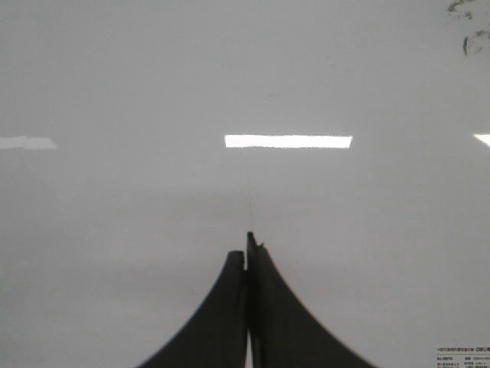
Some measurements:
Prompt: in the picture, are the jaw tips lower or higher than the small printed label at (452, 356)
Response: higher

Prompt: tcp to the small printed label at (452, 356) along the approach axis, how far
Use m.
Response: 0.125

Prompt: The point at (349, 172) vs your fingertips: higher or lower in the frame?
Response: higher

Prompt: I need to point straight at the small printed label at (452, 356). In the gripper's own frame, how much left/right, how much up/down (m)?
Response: right: 0.155 / down: 0.159

